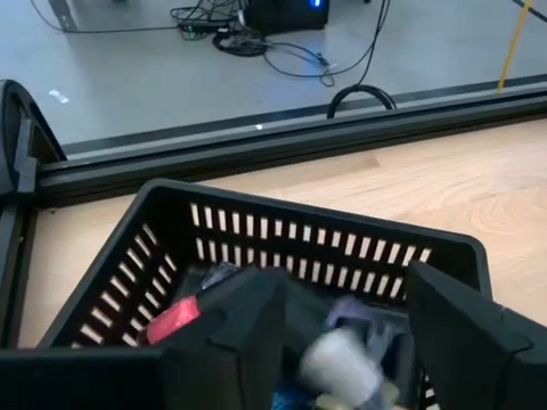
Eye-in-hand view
Prompt: Compute the depth of the black basket at pixel (319,244) in camera coordinates. [centimeters]
Response: Roughly 17.2cm.

Prompt: Compute the depth of the surface at (351,237) in camera coordinates. [centimeters]
Response: Roughly 17.7cm.

Prompt: Compute the depth of the surface at (374,367) in camera coordinates. [centimeters]
Response: Roughly 14.6cm.

Prompt: Compute the depth of the surface at (56,310) in camera coordinates. [centimeters]
Response: Roughly 19.5cm.

Prompt: Compute the depth of the surface at (284,84) in camera coordinates. [centimeters]
Response: Roughly 182.2cm.

Prompt: Compute the depth of the surface at (362,42) in camera coordinates. [centimeters]
Response: Roughly 209.8cm.

Prompt: For my depth test, please say which of the surface at (83,201) and the surface at (250,93) is the farther object.
Response: The surface at (250,93).

